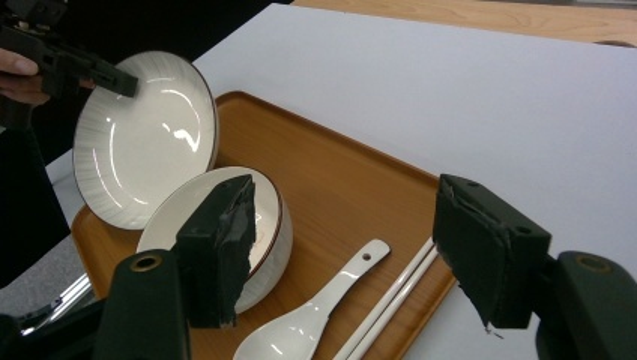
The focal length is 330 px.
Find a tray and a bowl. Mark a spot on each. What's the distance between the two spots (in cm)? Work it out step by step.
Tray: pixel (359, 198), depth ≈ 28.5 cm
Bowl: pixel (144, 144), depth ≈ 34.5 cm
Offset in the image plane ≈ 22.6 cm
Depth offset = 34.5 - 28.5 = 6.0 cm
Distance = √(offset in the image plane² + depth offset²) = √(22.6² + 6.0²) = 23.4 cm
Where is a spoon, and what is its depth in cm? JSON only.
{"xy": [286, 339], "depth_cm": 21.6}
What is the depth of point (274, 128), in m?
0.385
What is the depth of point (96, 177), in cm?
34.8
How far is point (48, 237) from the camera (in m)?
1.246
